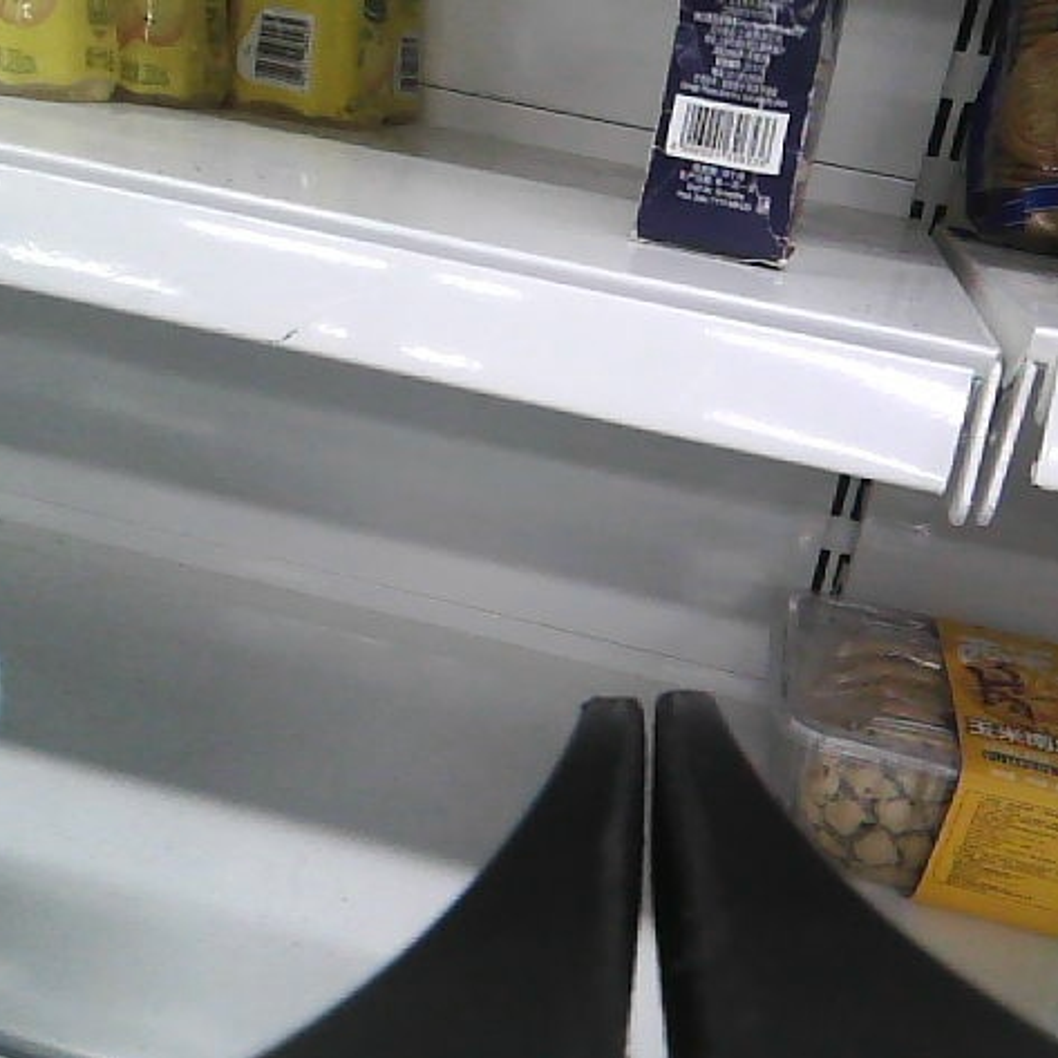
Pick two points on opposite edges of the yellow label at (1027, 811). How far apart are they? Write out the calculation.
Physical size ≈ 14.6 cm
Edges: (1017, 923), (1043, 643)
Apparent size = √((1043 − 1017)² + (923 − 643)²) = 281 px
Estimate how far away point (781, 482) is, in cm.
62.0
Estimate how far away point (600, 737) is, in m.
0.10
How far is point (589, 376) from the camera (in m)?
0.26
